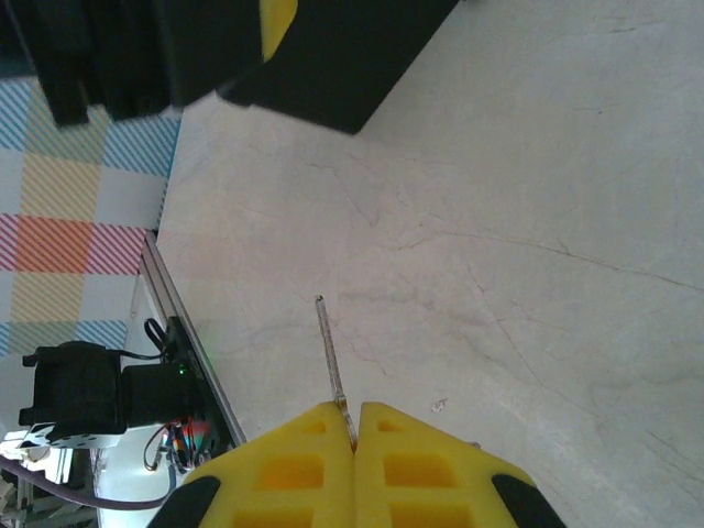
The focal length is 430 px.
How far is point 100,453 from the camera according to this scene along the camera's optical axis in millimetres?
867

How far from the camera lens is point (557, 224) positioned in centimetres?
16.5

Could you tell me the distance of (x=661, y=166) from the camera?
0.139 metres

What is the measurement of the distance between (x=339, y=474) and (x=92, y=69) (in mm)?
135

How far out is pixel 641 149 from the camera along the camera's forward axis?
14.4 centimetres

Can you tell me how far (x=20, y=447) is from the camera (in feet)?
1.131

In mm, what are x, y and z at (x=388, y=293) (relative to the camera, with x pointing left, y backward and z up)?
(-23, -236, -15)

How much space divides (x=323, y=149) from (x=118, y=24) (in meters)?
0.177

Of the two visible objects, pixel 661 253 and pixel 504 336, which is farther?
pixel 504 336

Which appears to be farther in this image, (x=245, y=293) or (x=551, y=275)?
(x=245, y=293)

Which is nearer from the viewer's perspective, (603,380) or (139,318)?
(603,380)

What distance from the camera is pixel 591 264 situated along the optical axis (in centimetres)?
15.4

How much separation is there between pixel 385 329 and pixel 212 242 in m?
0.274

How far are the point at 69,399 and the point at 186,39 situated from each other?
1.134ft

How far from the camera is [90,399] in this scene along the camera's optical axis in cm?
37.1

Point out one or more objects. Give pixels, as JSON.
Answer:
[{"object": "key", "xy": [329, 352]}]

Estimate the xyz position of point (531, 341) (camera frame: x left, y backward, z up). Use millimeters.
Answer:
(-73, -170, -30)

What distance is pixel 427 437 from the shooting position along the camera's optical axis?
7.4cm
